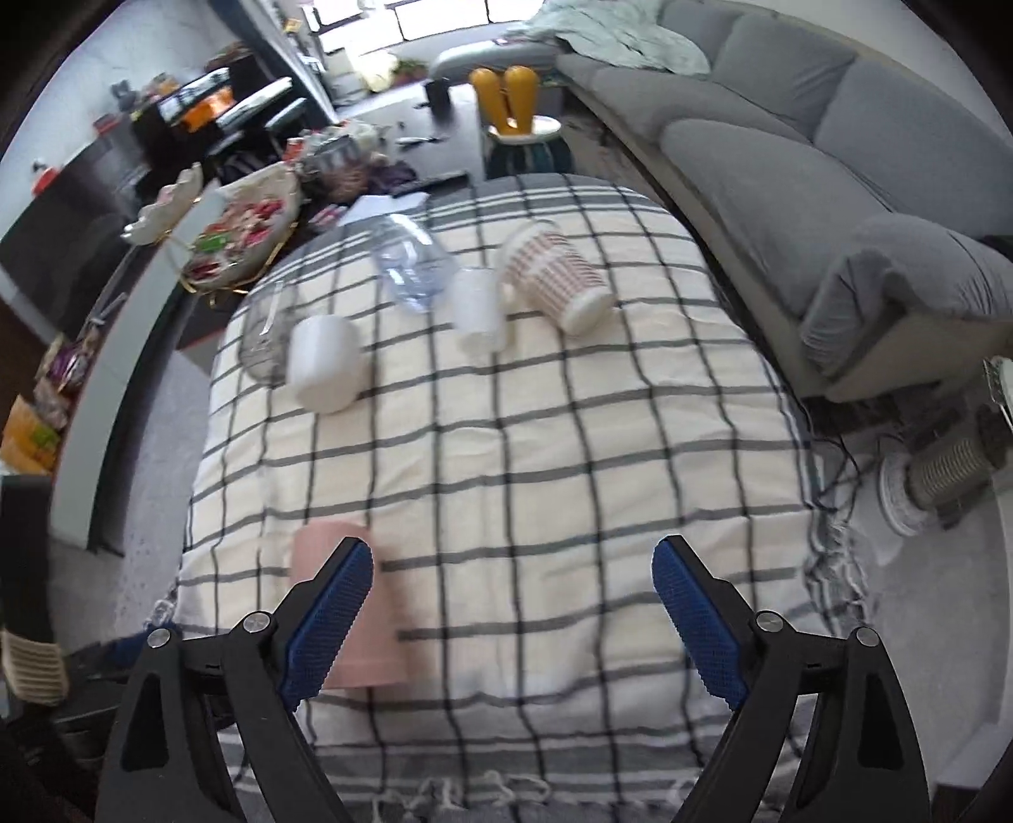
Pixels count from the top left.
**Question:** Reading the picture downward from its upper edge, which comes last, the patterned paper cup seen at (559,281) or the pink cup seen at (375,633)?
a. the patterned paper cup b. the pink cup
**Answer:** b

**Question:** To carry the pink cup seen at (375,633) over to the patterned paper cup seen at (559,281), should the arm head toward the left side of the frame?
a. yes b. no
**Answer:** b

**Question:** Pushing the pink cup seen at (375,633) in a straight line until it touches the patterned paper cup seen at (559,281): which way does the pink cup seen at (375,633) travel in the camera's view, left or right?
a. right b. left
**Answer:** a

